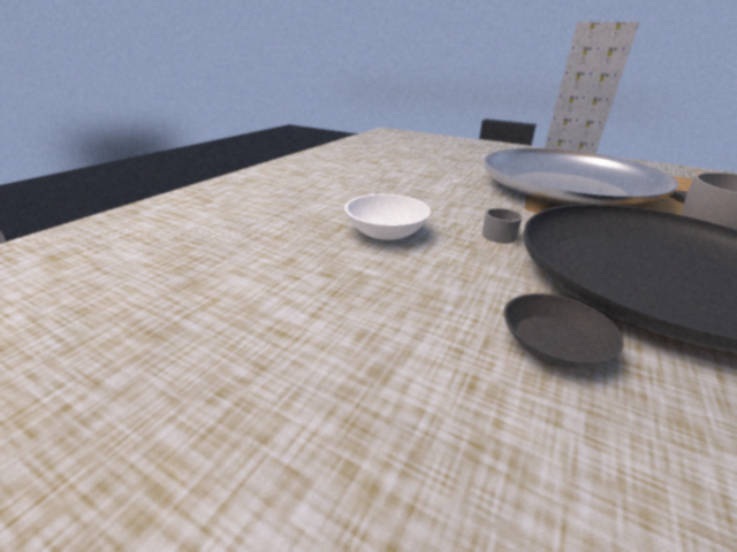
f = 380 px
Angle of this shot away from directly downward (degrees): 59
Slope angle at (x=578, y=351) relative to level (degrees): 0
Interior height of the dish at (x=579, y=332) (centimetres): 1.4
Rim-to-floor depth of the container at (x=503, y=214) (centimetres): 2.0
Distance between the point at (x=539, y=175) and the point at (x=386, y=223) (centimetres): 34.0
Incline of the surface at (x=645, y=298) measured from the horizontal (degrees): 0
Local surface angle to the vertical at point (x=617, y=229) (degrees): 69
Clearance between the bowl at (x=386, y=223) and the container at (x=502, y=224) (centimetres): 6.1
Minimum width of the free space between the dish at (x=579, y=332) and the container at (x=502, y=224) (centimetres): 12.2
